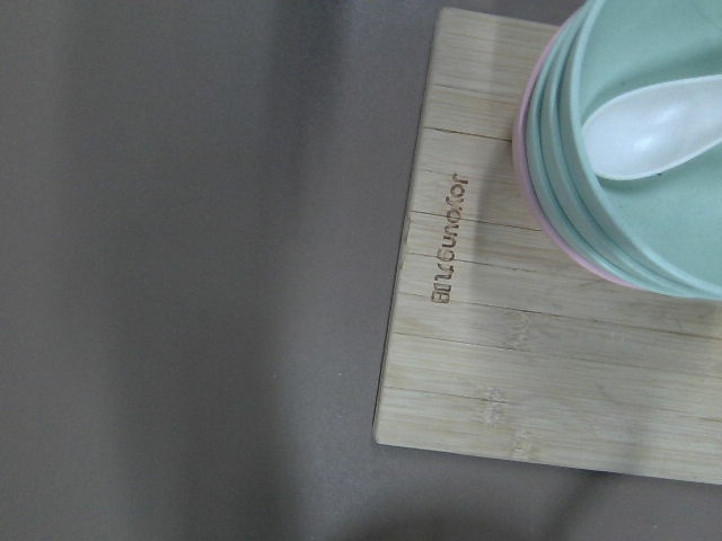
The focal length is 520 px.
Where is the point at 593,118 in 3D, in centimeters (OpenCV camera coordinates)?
(9.6, -6.2, 21.7)

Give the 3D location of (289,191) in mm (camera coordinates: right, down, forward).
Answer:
(-41, -44, 293)

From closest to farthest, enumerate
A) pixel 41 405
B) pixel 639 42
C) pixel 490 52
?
pixel 639 42 < pixel 490 52 < pixel 41 405

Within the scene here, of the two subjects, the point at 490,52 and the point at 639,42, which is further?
the point at 490,52

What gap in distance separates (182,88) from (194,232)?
7.9cm

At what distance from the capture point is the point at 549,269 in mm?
287

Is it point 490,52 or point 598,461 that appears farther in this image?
point 598,461

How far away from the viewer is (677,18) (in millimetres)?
207

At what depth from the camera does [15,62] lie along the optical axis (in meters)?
0.281

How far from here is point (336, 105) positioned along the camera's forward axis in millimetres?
290

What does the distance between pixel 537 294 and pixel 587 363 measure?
1.94 inches

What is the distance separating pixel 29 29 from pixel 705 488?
0.474 meters

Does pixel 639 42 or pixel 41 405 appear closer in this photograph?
pixel 639 42

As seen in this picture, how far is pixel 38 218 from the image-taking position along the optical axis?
0.289 metres

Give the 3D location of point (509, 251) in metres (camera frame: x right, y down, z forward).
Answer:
(0.080, -0.009, 0.285)

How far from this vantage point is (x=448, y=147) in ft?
0.913

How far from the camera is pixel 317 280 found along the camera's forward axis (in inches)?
11.76

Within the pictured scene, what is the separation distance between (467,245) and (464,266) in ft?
0.039

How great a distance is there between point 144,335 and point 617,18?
27.6 centimetres

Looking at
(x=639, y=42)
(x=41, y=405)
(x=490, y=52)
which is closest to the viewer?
(x=639, y=42)

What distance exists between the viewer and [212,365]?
0.987ft

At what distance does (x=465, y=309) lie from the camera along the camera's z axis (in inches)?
11.31

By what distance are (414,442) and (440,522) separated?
62mm
